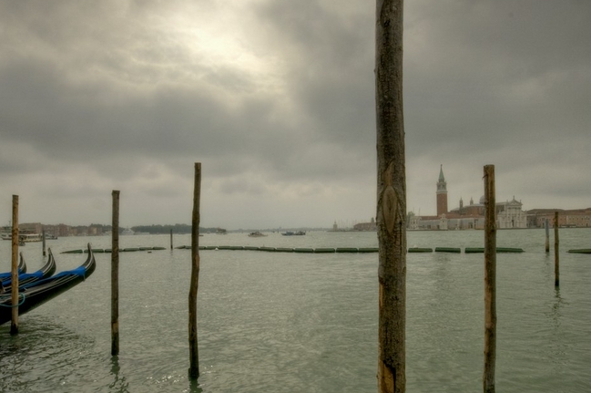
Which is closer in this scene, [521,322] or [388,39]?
[388,39]

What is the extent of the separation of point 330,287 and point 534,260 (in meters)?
20.0

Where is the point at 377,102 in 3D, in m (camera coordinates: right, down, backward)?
(0.53, -0.60, -2.69)

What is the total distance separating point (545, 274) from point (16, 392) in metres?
23.2

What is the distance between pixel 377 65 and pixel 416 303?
41.3 feet

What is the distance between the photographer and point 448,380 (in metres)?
6.31

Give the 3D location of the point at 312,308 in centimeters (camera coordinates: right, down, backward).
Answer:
(56, 383, -1304)

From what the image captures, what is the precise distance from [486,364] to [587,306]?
11.3 metres

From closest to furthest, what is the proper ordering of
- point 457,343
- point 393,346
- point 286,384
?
point 393,346
point 286,384
point 457,343

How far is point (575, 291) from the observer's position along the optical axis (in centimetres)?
1559

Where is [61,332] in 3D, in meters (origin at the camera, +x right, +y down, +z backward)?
(-6.11, 3.55, -9.69)

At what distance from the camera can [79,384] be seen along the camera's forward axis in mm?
6136

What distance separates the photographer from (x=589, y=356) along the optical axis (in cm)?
751

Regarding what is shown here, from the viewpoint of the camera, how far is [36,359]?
740 centimetres

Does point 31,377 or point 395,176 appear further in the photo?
point 31,377

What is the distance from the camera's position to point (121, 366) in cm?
709

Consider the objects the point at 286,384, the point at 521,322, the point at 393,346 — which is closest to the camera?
the point at 393,346

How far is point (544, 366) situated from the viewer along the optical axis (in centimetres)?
696

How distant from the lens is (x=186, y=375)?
663 cm

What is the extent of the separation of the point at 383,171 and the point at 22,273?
15.4 m

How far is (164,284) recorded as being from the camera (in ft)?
67.6

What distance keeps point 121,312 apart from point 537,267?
24.0 meters

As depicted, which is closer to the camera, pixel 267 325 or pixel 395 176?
pixel 395 176
